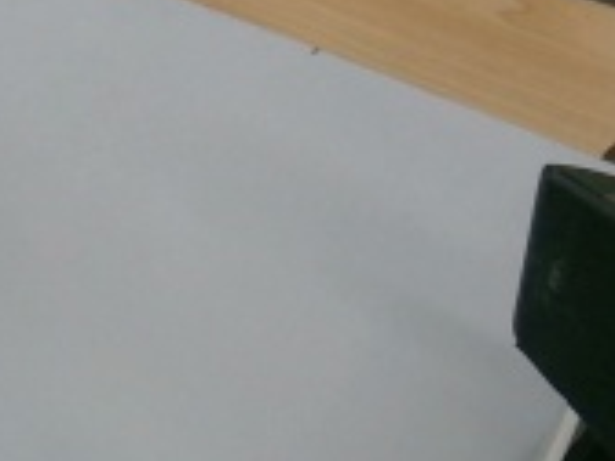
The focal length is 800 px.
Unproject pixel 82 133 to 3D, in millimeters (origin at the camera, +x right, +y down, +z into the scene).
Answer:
(-104, -45, 355)

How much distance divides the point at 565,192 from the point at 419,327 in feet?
0.671

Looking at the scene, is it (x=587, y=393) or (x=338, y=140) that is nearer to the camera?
(x=587, y=393)

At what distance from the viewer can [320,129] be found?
350mm

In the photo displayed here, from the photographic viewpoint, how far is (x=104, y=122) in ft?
1.173

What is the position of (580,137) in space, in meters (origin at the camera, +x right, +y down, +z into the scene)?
(0.115, -0.040, 0.369)

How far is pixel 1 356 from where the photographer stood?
0.978 ft

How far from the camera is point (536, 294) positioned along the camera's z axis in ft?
0.349

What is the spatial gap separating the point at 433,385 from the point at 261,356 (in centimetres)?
6.1

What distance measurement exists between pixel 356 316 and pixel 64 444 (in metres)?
0.118

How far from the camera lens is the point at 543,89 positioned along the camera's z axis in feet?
1.257

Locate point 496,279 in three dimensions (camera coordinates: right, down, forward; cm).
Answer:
(6.7, 1.8, 31.0)

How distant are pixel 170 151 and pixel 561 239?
26.4 cm

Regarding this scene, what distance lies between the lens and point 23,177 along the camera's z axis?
343mm

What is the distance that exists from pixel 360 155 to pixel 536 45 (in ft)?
0.375

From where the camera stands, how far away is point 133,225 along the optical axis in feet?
1.076

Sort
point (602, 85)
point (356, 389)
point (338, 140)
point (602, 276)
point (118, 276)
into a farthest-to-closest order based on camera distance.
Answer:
1. point (602, 85)
2. point (338, 140)
3. point (118, 276)
4. point (356, 389)
5. point (602, 276)

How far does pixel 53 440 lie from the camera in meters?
0.281

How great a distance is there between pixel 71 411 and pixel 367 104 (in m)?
0.180

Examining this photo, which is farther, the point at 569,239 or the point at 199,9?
the point at 199,9

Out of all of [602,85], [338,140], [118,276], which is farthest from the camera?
[602,85]

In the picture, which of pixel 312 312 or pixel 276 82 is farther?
pixel 276 82

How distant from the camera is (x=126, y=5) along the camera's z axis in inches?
15.60
